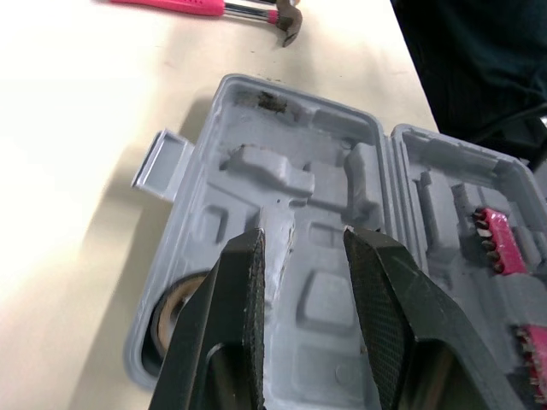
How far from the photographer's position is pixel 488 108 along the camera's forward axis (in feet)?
2.518

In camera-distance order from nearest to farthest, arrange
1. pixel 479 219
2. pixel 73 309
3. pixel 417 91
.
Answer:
1. pixel 73 309
2. pixel 479 219
3. pixel 417 91

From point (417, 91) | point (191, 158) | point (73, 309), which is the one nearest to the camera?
point (73, 309)

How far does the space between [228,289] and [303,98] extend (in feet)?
0.650

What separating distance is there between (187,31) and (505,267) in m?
0.291

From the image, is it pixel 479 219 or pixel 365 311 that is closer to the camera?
pixel 365 311

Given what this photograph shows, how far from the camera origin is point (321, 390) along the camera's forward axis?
0.138 metres

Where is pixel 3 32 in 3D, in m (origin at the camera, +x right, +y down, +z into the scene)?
(-0.183, -0.119, 0.222)

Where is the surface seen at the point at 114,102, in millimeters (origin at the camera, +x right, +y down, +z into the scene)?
(-101, -66, 207)

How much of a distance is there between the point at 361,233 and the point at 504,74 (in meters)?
0.858

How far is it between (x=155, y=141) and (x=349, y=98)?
0.578 ft

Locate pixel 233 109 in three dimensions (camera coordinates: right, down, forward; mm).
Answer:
(-28, -67, 228)

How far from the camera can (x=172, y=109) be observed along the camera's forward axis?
0.215 meters

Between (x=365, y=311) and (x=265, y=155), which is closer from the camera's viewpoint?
(x=365, y=311)

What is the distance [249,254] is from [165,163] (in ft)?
0.356

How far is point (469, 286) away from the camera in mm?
191

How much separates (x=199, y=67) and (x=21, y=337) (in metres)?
0.203

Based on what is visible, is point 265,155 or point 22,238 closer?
point 22,238

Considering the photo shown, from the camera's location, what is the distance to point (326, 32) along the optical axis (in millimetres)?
343

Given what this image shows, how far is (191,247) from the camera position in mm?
155

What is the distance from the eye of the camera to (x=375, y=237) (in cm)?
8.5

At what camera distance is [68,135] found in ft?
0.603

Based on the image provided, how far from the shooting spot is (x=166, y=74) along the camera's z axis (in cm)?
23.6
